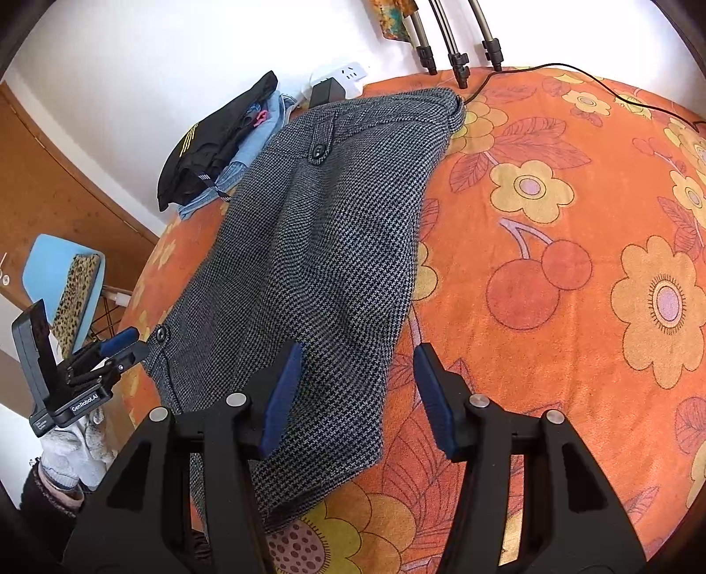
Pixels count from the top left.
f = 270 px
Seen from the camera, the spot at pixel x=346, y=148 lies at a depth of 20.6 cm.
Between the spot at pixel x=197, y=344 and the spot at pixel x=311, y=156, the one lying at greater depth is the spot at pixel x=311, y=156.
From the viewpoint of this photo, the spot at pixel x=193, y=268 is 33.5 cm away.
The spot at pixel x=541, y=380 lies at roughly 11.2 cm from the camera.
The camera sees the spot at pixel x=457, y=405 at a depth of 7.5 cm.
